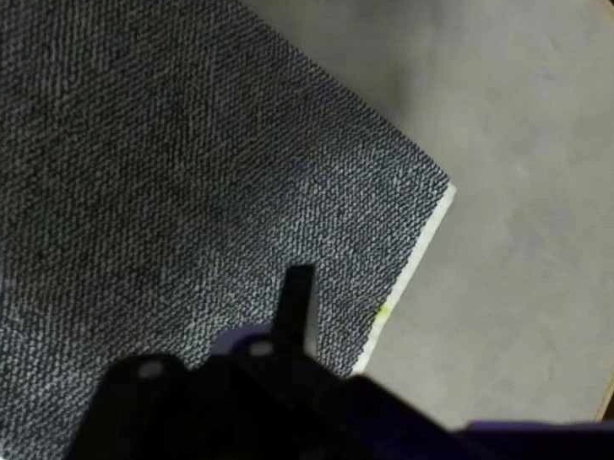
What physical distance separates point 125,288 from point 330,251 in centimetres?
11.7

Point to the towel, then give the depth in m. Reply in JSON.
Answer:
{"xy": [86, 165], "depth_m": 0.318}

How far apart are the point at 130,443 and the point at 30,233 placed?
9.53 inches

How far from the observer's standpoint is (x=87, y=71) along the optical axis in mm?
315

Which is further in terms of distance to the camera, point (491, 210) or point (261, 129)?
point (491, 210)

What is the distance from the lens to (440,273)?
407 millimetres

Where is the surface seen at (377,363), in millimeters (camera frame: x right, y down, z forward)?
(45, 85, 391)

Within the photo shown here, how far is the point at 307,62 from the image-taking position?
14.14 inches

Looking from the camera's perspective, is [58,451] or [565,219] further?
[565,219]

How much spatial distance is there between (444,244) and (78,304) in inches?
8.80

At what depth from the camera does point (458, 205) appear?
41.0cm

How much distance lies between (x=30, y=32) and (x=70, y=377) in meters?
0.167

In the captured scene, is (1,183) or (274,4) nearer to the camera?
(1,183)

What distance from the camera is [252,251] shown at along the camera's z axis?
1.166 ft

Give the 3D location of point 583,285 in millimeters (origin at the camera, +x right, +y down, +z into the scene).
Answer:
(213, 43, 460)

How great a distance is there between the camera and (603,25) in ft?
1.491

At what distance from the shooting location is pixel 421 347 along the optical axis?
0.403 m

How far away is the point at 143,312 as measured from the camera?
332 millimetres
